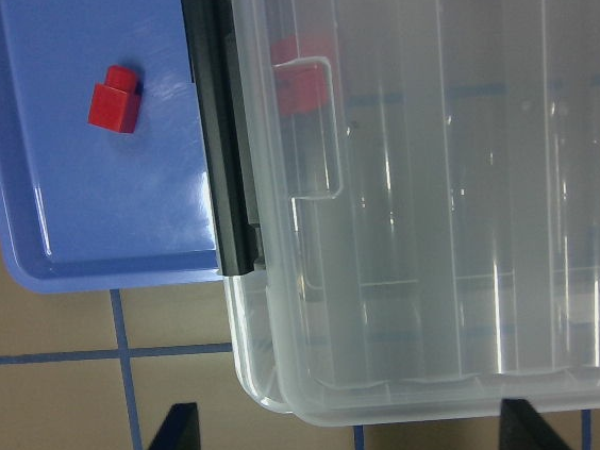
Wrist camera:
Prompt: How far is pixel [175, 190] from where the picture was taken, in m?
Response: 0.487

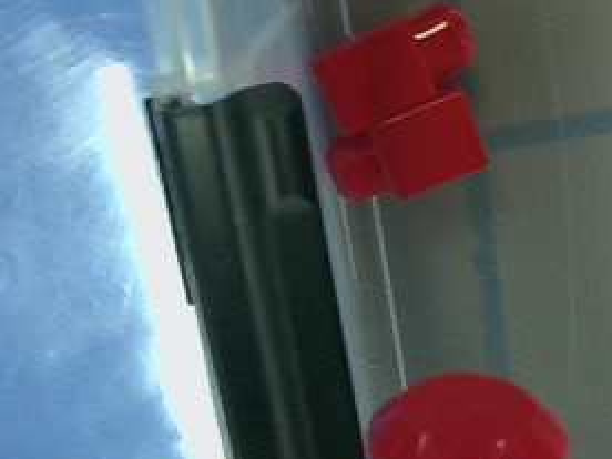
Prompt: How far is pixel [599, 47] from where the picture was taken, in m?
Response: 0.400

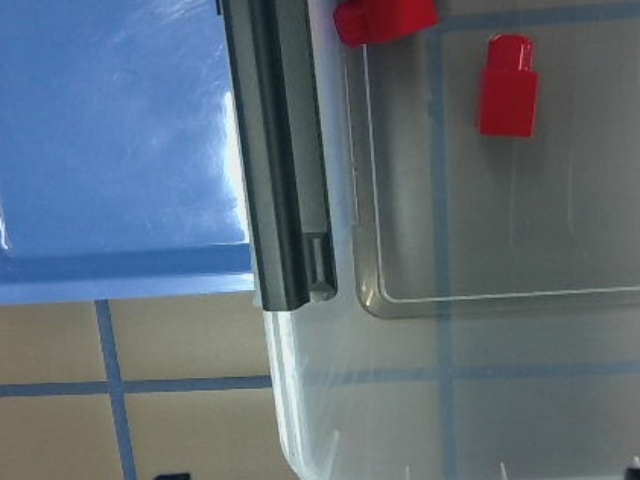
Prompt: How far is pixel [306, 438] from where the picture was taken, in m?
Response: 0.321

